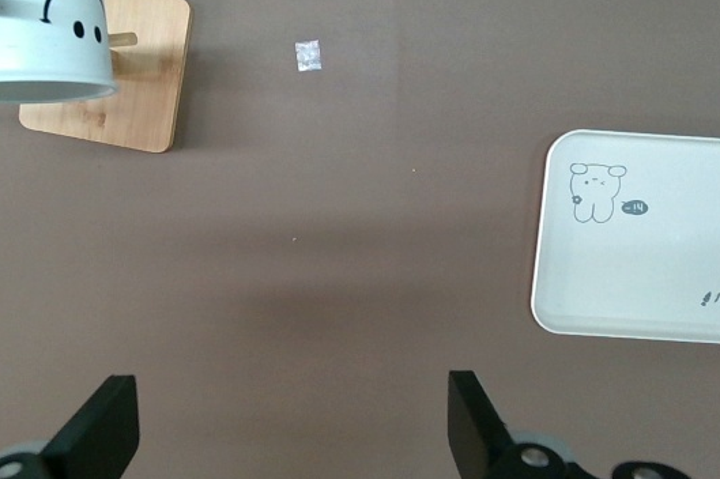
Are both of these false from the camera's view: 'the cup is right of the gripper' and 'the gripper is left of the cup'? yes
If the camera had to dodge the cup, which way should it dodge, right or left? right
